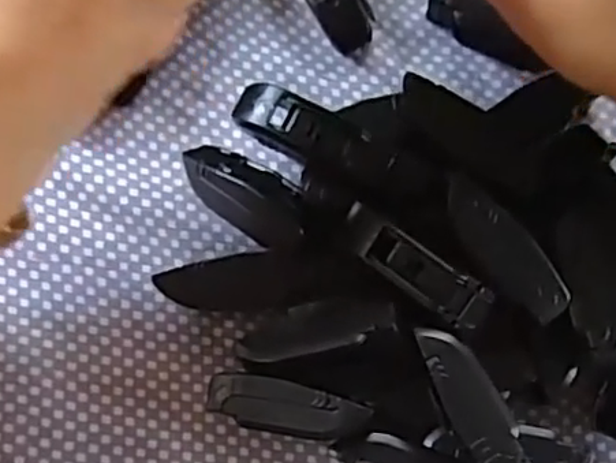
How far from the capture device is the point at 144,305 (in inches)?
10.72

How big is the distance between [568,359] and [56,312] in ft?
0.581

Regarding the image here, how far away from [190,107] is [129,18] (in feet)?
0.370

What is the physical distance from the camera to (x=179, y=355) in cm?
26.8

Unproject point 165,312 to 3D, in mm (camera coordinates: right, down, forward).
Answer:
(-49, 29, 272)

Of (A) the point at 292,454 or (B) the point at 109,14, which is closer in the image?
(B) the point at 109,14

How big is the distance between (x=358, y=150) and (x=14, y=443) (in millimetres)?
149

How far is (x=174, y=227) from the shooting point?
0.275 m

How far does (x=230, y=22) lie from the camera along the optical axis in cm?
29.7

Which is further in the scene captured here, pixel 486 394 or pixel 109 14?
pixel 486 394

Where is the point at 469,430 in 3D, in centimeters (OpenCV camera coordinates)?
(4.9, 6.1, 22.3)

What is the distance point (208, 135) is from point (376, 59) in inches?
2.63

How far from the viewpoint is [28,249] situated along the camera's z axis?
0.906 ft

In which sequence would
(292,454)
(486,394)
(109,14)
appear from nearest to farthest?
(109,14) < (486,394) < (292,454)

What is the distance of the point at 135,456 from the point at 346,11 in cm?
17.0

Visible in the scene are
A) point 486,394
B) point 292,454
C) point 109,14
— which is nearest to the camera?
point 109,14

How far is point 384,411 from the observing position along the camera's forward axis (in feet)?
0.800

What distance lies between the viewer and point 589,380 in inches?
10.02

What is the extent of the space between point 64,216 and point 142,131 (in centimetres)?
4.1

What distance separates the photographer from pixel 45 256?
276 mm

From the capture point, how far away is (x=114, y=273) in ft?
0.901

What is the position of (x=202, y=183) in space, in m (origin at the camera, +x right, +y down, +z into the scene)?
(-0.035, -0.015, 0.270)
